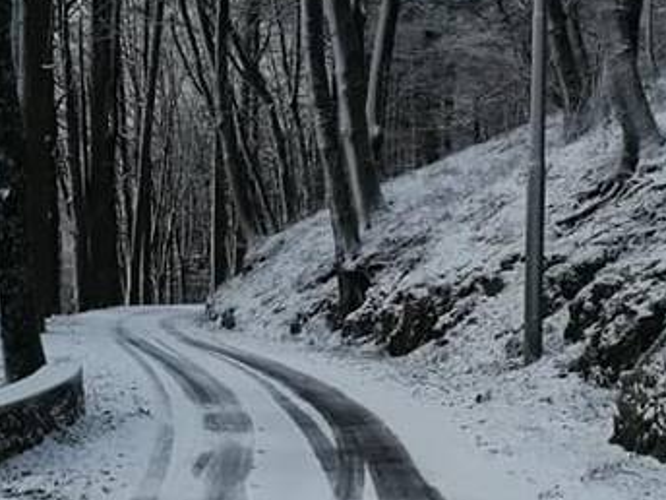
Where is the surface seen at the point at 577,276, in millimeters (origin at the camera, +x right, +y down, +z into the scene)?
(3284, 352, 12818)

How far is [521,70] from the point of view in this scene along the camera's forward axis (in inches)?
1264

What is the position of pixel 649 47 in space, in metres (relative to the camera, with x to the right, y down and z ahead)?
(9.37, -5.99, 28.44)

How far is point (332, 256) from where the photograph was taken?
2413 centimetres

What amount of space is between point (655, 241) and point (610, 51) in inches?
151

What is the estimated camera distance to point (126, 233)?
43.0 metres

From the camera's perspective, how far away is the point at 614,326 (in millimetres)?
10643

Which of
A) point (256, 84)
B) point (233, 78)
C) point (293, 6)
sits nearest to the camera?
point (256, 84)

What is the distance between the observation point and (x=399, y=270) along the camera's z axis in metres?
18.7

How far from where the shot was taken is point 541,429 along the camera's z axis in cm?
964

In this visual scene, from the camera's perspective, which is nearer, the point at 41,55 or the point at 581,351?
the point at 581,351

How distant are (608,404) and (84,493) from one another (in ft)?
17.8

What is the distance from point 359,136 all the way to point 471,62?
17.0 metres

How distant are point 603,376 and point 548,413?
74 centimetres

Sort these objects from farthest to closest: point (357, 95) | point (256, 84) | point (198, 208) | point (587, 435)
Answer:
point (198, 208), point (256, 84), point (357, 95), point (587, 435)

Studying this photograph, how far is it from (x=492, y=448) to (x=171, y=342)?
41.3 ft

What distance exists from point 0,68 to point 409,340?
8.01m

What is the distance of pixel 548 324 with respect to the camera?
505 inches

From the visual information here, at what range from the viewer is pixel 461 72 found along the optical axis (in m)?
36.3

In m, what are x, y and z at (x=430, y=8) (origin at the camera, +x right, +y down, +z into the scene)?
(3.68, -9.09, 36.16)

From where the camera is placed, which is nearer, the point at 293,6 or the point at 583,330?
the point at 583,330

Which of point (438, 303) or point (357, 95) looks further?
point (357, 95)

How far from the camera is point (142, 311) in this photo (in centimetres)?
3068
